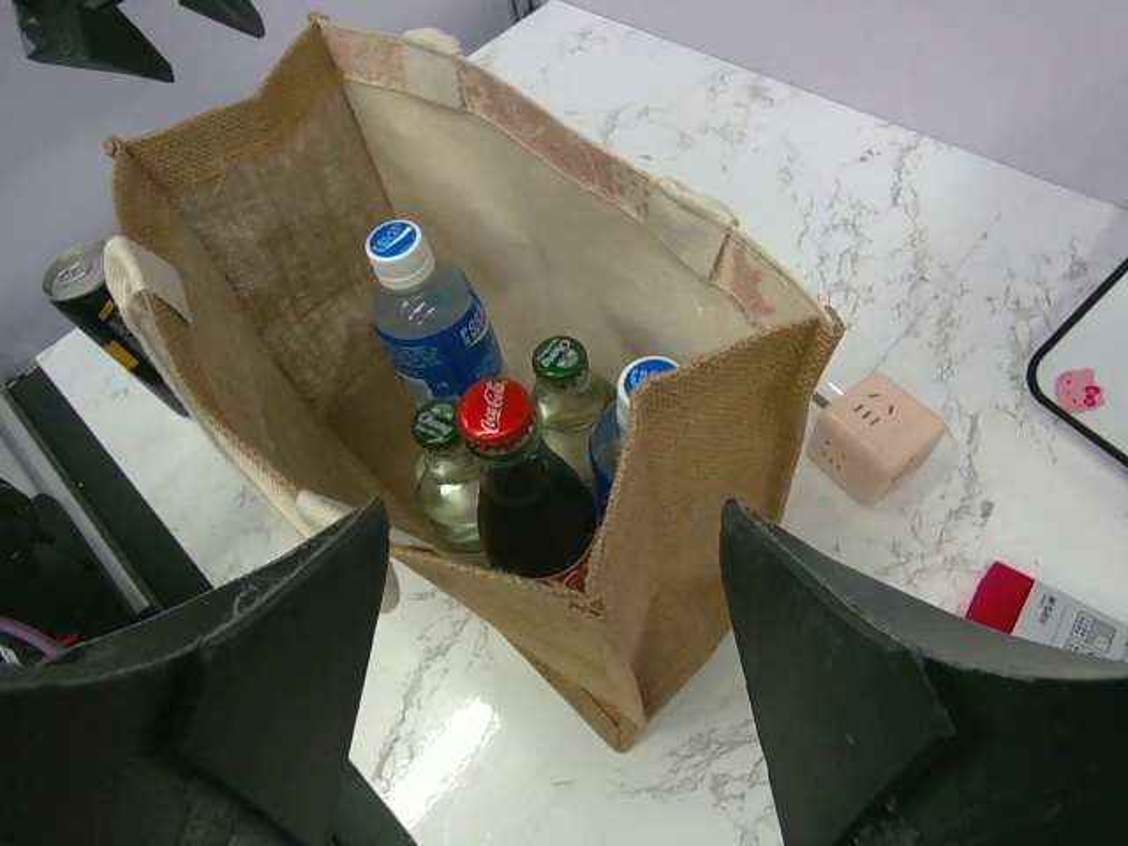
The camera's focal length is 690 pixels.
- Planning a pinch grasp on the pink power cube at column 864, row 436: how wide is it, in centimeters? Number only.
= 7.2
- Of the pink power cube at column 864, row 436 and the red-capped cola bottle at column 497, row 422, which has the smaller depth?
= red-capped cola bottle
